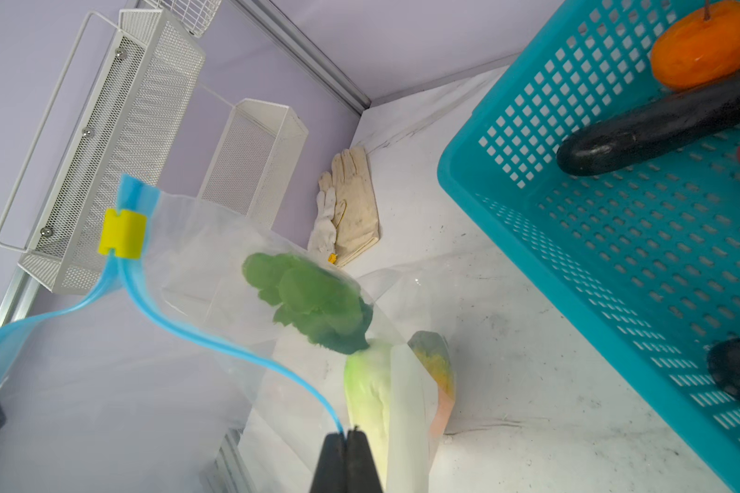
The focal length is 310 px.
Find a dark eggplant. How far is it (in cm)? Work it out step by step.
Pixel: (628, 139)
Edge pixels: (661, 98), (679, 147)
Apparent span = √((679 - 661)² + (147 - 98)²) = 52 px
True span ≈ 3.9 cm
Depth = focal length × true span / apparent span = 310 × 3.9 / 52 = 23.2 cm
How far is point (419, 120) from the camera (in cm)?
51.7
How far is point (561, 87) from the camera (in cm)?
28.2
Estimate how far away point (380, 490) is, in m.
0.070
